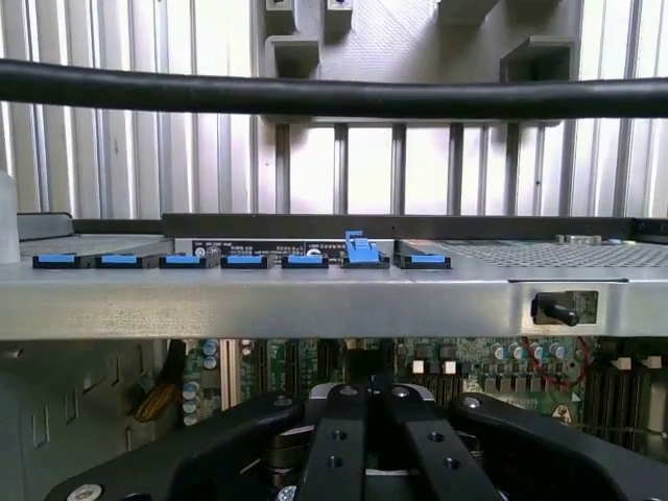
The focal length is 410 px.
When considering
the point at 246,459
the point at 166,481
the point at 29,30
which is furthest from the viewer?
the point at 29,30

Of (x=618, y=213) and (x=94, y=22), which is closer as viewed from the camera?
(x=94, y=22)

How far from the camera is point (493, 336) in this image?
117 mm

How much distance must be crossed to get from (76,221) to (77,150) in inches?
1.88

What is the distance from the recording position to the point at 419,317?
116 mm

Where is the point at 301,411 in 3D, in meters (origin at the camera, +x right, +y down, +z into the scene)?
(-0.008, 0.041, 0.107)

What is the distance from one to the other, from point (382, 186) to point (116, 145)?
0.595 feet

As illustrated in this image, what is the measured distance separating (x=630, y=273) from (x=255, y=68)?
0.782 feet

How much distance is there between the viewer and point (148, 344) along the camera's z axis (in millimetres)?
243

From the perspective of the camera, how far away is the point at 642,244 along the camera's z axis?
0.802 feet

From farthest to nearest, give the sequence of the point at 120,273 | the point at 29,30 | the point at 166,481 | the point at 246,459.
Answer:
the point at 29,30 → the point at 120,273 → the point at 246,459 → the point at 166,481

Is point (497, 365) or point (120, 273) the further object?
point (497, 365)

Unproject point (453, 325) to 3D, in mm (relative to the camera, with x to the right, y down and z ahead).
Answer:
(34, 20, 116)

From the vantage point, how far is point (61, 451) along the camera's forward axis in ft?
0.529

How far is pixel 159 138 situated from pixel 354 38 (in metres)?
0.145

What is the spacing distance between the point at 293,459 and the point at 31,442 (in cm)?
10.7

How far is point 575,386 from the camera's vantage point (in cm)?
28.0

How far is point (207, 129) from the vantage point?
27.4 centimetres

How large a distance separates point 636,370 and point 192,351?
0.296 m

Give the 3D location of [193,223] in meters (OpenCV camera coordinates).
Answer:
(-0.091, -0.020, 0.266)

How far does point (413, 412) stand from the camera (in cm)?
10.2

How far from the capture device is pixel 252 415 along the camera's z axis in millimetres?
100

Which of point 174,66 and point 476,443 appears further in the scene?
point 174,66
